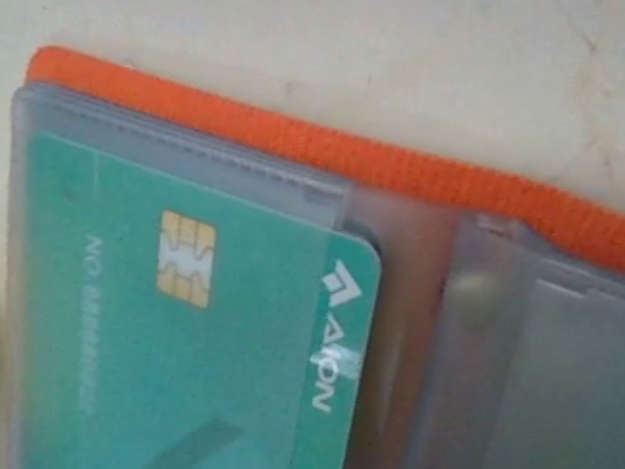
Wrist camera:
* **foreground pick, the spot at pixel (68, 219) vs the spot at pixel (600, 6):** the spot at pixel (600, 6)
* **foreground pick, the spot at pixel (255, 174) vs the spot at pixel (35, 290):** the spot at pixel (255, 174)
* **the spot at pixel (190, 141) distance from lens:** 99 mm
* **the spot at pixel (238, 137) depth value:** 98 mm
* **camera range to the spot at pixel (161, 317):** 104 mm
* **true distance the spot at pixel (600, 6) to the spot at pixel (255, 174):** 43 mm
